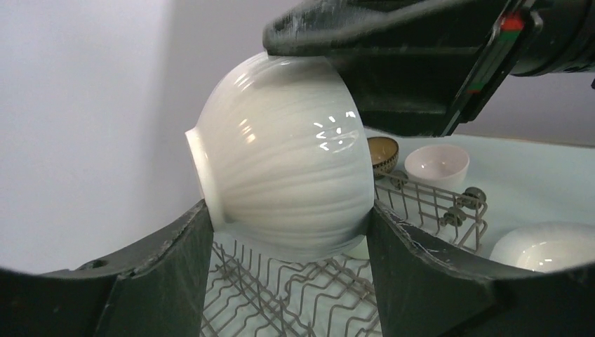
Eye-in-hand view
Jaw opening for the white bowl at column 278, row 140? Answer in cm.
7.2 cm

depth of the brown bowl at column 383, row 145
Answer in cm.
66.7 cm

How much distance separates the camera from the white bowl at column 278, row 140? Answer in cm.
11.7 cm

